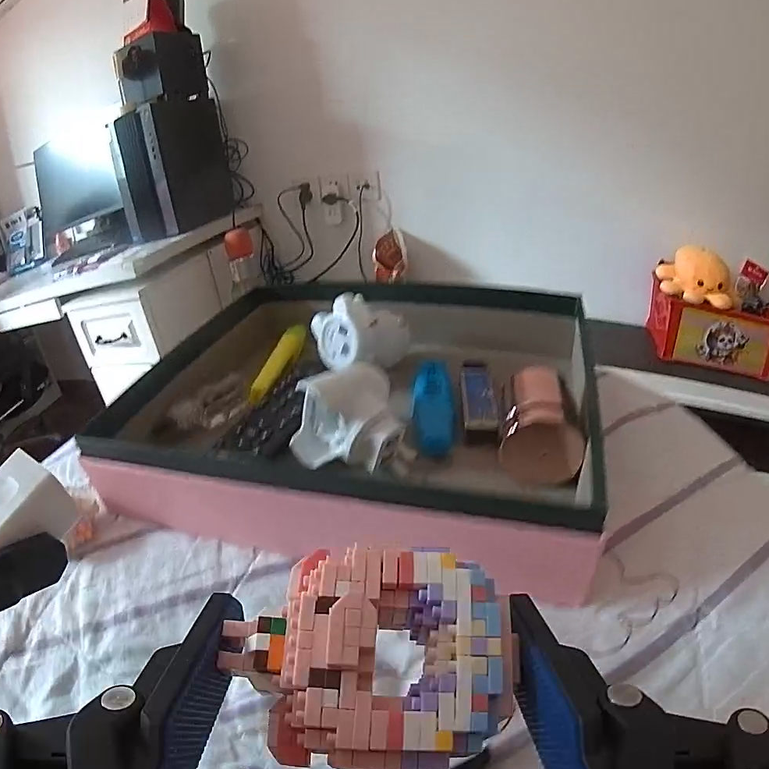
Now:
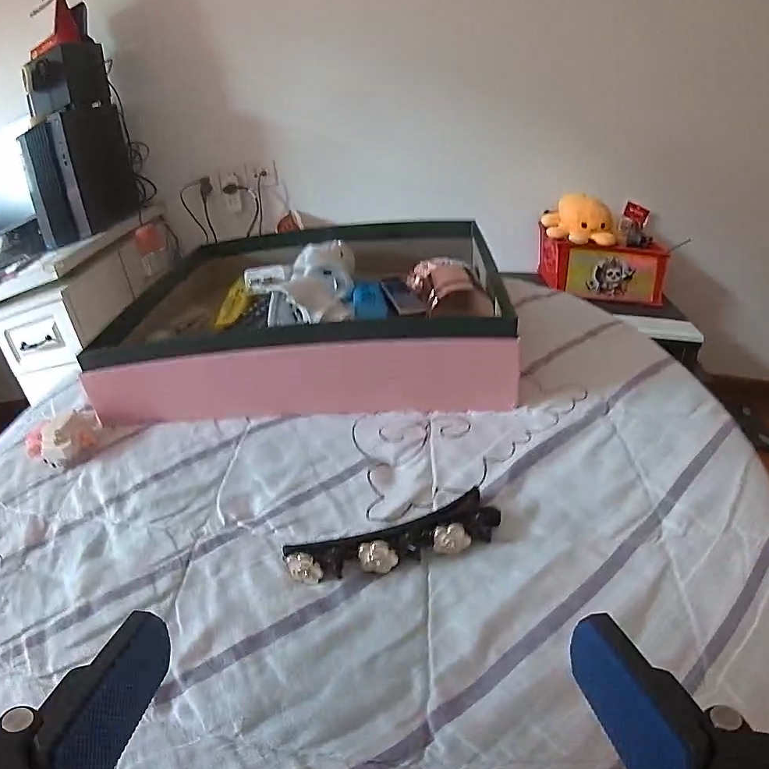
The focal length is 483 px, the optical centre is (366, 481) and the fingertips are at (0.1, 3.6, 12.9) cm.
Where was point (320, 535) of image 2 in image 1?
[288, 765]
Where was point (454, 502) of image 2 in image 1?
out of view
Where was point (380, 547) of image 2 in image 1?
out of view
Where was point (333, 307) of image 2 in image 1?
[378, 417]
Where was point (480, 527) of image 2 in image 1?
out of view
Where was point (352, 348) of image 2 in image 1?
[384, 512]
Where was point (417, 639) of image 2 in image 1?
out of view
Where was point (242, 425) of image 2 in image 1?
[246, 561]
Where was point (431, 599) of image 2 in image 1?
out of view
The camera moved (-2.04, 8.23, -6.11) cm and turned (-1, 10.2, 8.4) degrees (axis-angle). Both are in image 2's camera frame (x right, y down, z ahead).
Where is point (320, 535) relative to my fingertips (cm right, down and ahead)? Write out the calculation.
In image 1: (288, 765)
Lens distortion: too large to triangulate
Depth: about 21.4 cm
Right of the camera = (x - centre x) * depth / focal length = (320 - 366) * 21.4 / 483 = -2.0 cm
Down from the camera = (y - centre y) * depth / focal length = (535 - 481) * 21.4 / 483 = 2.4 cm
Offset = (right, down, depth) - fingertips = (-2.0, 2.4, 21.4) - (0.1, 3.6, 12.9) = (-2.1, -1.2, 8.5) cm
Between the fingers? no
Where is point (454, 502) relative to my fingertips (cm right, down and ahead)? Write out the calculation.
In image 1: out of view, so can't triangulate
Depth: about 20.9 cm
Right of the camera = (x - centre x) * depth / focal length = (454 - 366) * 20.9 / 483 = 3.8 cm
Down from the camera = (y - centre y) * depth / focal length = (502 - 481) * 20.9 / 483 = 0.9 cm
Offset = (right, down, depth) - fingertips = (3.8, 0.9, 20.9) - (0.1, 3.6, 12.9) = (3.7, -2.7, 8.0) cm
Between the fingers? no
